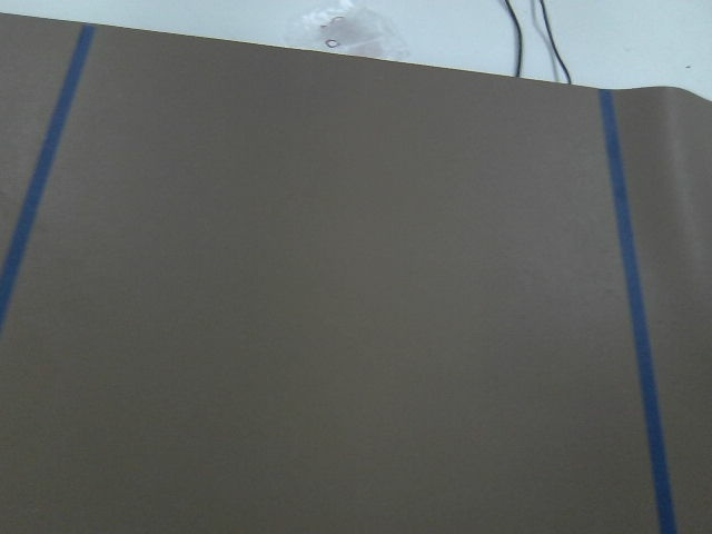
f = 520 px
| farther of point column 3, row 366 and point column 678, row 315 | Point column 678, row 315 |
| point column 146, row 375 depth (from camera) | 30 centimetres |
| viewer distance to point column 476, row 299 | 33 centimetres |
| measured depth of point column 699, row 344 | 33 centimetres |
| true distance point column 476, row 299 to point column 146, row 375 | 20 centimetres |
| camera depth of point column 109, row 372 | 30 centimetres |
| point column 651, row 388 depth estimate | 33 centimetres |
